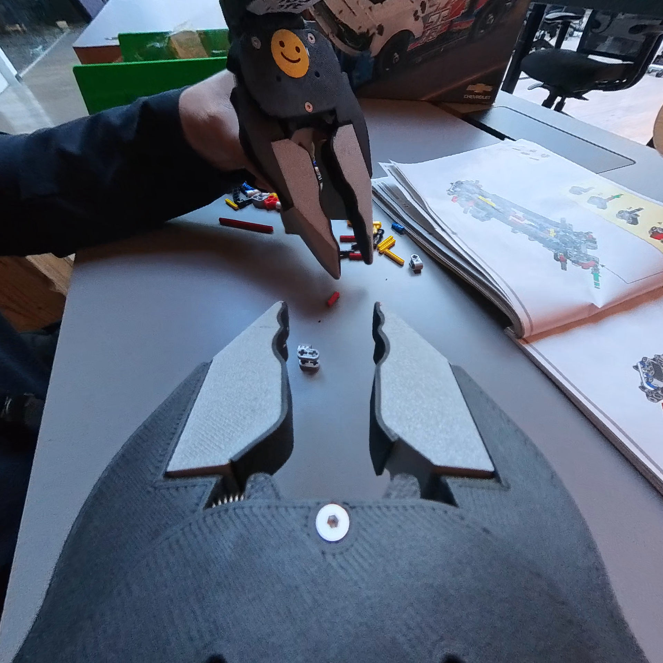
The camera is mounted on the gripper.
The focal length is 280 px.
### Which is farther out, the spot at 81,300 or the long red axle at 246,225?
the long red axle at 246,225

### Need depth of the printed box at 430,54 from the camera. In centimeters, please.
48.8 centimetres

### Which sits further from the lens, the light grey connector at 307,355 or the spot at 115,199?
the spot at 115,199

